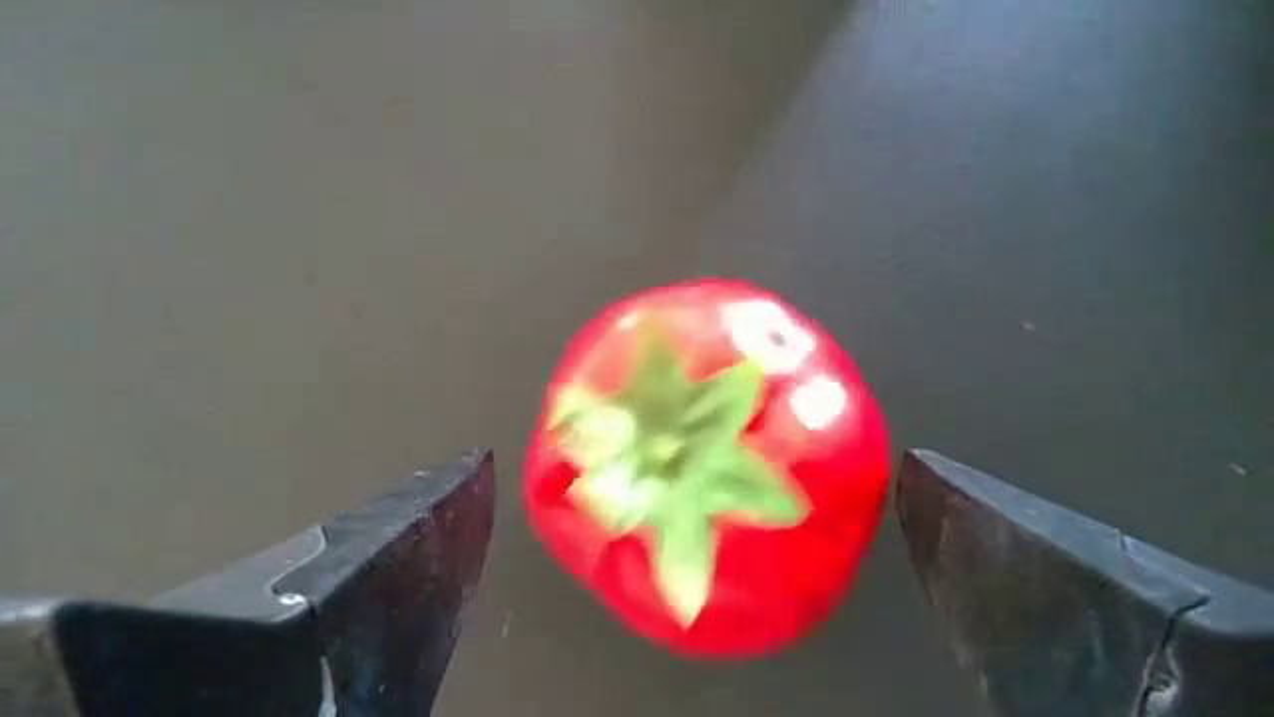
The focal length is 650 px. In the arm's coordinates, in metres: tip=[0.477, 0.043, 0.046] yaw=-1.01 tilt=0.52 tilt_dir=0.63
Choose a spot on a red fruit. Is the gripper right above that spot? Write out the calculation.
Red fruit: at (709, 455)
Where the gripper would land: (702, 478)
Gap right in the image ≈ 0.001 m
Gap up in the image ≈ 0.003 m
Image right, in the arm's axes = (cos(yaw), sin(yaw)) = (cos(-1.01), sin(-1.01)) = (0.532, -0.847)
Image up, in the arm's axes = (-sin(yaw), cos(yaw)) = (0.847, 0.532)
Move = gap right × image right + gap up × image up = 0.001 × (0.532, -0.847) + 0.003 × (0.847, 0.532) = (0.003, 0.001) m
New position = tip + move = (0.477, 0.043) + (0.003, 0.001) = (0.480, 0.044) m
Length of the move = √(0.003² + 0.001²) = 0.003 m
Lined up (within 0.02 m)? 0.003 < 0.02, so yes
